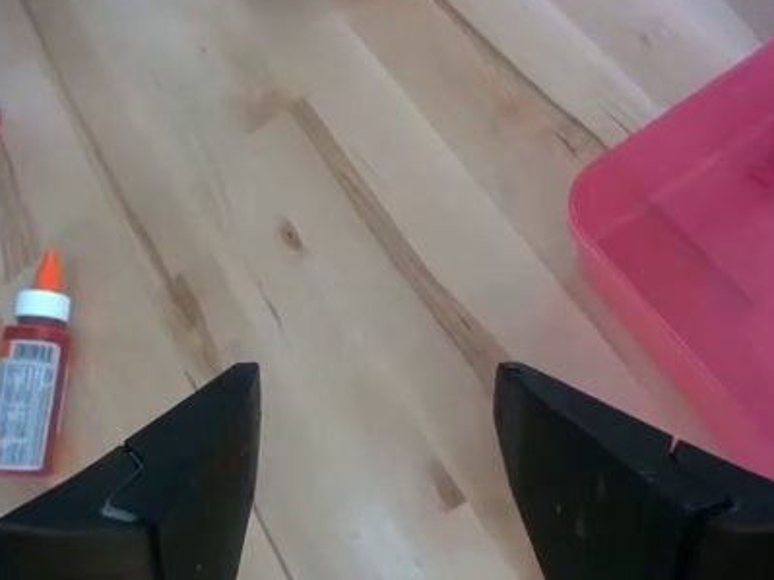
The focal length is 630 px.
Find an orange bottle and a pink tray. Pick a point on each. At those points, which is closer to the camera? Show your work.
Orange bottle: at (33, 354), depth ≈ 32.1 cm
Pink tray: at (771, 272), depth ≈ 26.1 cm
Compare the depths: 26.1 < 32.1
Closer to the camera: pink tray
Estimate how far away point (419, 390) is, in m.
0.290
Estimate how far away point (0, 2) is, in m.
0.451
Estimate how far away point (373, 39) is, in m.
0.350
